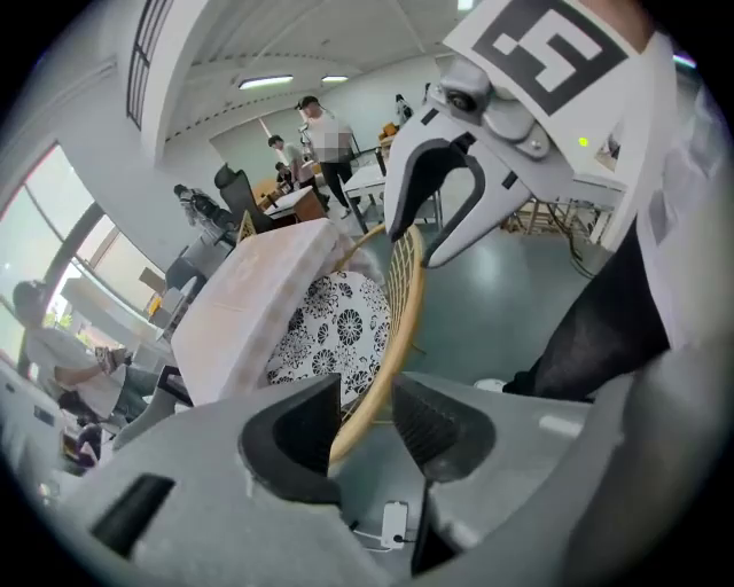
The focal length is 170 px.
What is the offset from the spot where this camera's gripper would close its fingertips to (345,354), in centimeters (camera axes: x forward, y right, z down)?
(32.7, -6.4, 11.7)

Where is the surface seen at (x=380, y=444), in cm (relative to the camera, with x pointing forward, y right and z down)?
(63.3, 5.9, 70.2)

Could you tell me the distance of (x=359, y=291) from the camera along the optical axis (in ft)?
1.698

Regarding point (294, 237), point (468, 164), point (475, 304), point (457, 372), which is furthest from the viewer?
point (475, 304)

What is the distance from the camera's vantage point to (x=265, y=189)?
11.433ft

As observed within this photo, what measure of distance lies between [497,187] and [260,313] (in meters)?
0.433

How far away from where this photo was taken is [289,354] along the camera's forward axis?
474 millimetres

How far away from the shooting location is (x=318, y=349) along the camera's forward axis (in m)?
0.473

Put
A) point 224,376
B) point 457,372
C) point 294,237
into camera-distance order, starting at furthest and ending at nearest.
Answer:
point 457,372
point 294,237
point 224,376

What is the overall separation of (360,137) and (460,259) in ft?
21.968

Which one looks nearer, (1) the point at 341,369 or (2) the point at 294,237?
(1) the point at 341,369

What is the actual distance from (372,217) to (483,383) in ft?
4.895

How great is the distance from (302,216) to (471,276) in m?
1.717

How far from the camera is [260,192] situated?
3408mm

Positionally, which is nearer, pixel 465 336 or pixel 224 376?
pixel 224 376

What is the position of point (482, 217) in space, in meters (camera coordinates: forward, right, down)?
(0.099, 0.078, -0.050)

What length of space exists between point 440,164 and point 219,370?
19.69 inches

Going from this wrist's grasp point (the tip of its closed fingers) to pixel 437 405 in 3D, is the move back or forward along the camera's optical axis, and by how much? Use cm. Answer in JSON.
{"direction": "back", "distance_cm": 4.2}

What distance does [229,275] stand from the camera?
57.1 cm

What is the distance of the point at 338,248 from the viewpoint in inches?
21.97

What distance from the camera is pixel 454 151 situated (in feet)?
0.312

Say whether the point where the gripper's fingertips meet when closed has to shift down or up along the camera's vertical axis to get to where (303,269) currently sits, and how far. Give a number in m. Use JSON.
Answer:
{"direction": "up", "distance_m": 0.107}

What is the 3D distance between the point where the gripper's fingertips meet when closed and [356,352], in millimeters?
338

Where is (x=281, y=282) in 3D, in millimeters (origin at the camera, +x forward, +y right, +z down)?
(394, -207, -19)

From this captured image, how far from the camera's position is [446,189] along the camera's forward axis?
226.1 centimetres

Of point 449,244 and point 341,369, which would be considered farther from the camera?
point 341,369

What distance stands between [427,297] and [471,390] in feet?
3.307
